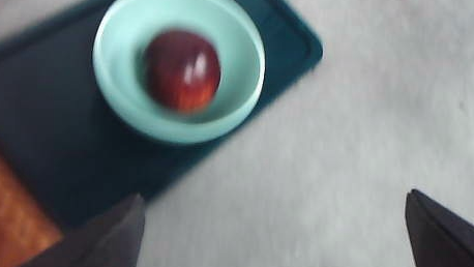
Question: What is the separation between the fingertips and the teal bowl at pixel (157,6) in millimetres?
Answer: 286

Question: In order to align with the wicker basket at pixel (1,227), should the arm translate left or right?
Answer: left

Question: Along the viewing direction, how far away is the wicker basket in millimetres?
Answer: 264

